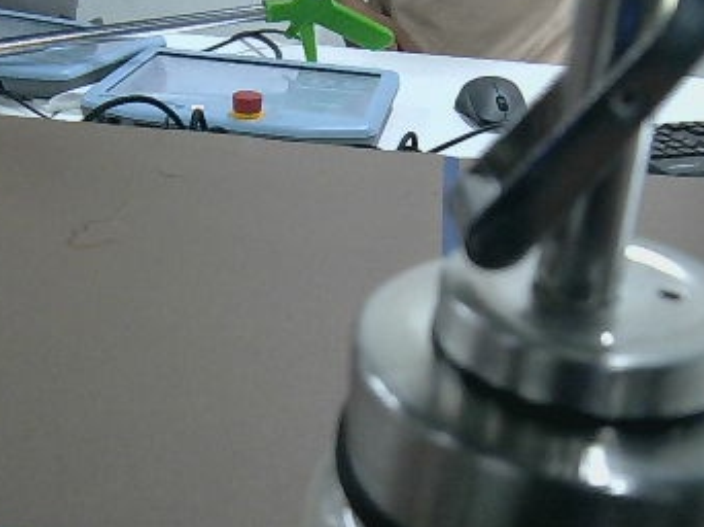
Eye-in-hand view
the surface at (441, 355) distance to camera: 9.8 centimetres.
proximity winner the surface at (307, 29) vs the surface at (408, 38): The surface at (307, 29).
the surface at (690, 97) depth estimate: 117.7 centimetres.
depth reading for the surface at (157, 361): 39.6 centimetres.
the surface at (645, 340) z-depth: 9.2 centimetres.
